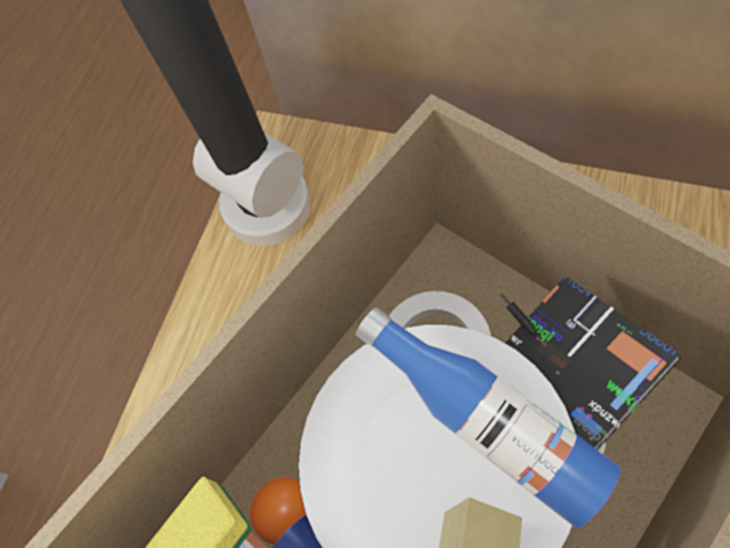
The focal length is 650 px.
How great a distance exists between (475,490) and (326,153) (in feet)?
1.638

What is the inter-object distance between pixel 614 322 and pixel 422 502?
0.235 m

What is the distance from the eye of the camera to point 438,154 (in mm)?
681

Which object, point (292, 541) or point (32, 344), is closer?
point (292, 541)

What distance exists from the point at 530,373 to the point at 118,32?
2.278 m

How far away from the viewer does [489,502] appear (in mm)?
559

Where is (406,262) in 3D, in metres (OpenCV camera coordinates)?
(0.051, -0.015, 0.796)

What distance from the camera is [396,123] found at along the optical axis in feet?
3.234

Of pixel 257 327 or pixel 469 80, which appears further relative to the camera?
pixel 469 80

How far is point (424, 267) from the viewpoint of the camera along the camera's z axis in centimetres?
78.9

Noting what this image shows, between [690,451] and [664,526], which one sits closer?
[664,526]

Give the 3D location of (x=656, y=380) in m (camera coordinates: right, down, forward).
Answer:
(0.248, 0.091, 0.549)

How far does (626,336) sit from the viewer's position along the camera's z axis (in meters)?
0.571

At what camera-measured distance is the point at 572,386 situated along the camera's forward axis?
0.577m

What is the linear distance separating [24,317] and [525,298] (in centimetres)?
163.2

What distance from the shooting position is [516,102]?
2.847 feet

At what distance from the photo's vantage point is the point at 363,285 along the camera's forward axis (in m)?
0.725
